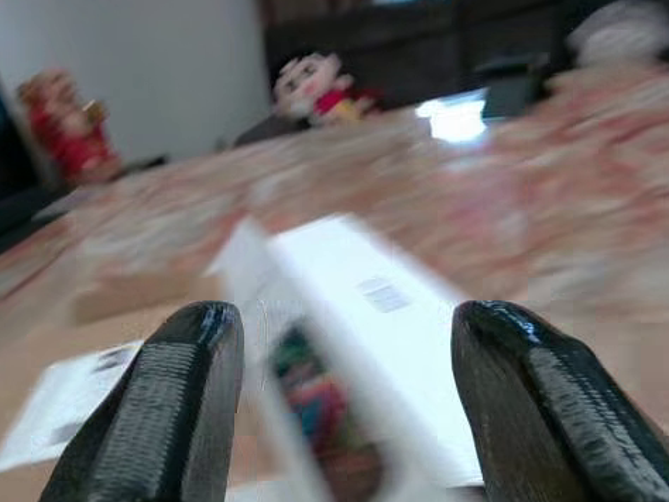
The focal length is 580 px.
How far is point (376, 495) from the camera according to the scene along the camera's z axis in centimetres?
18.0

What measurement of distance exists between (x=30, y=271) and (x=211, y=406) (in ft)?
2.281

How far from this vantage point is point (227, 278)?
16.10 inches

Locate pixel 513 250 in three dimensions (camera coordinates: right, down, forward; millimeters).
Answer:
(118, 0, 387)

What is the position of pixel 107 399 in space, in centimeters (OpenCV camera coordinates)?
(-2.7, 1.7, 6.5)

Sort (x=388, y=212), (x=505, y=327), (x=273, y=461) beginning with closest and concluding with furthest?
(x=505, y=327), (x=273, y=461), (x=388, y=212)

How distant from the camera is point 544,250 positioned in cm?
37.6

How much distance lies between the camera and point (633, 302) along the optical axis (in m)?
0.303

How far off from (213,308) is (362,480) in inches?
4.86

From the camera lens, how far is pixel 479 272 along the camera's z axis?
370mm

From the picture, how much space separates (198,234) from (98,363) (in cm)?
26.8

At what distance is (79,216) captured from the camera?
0.856 m

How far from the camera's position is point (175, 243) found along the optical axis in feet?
1.996

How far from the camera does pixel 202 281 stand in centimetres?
44.4

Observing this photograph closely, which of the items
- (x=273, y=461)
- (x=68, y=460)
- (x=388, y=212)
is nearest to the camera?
(x=68, y=460)

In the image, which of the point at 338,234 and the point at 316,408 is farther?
the point at 338,234

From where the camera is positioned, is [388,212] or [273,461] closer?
[273,461]

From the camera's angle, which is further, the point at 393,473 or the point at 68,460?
the point at 393,473

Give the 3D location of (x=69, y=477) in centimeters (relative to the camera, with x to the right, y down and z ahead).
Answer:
(-2.8, 2.4, 5.8)

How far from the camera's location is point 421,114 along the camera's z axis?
0.861 metres

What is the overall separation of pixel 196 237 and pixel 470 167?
0.941ft

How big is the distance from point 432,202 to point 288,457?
326 mm

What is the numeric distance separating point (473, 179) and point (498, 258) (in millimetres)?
176
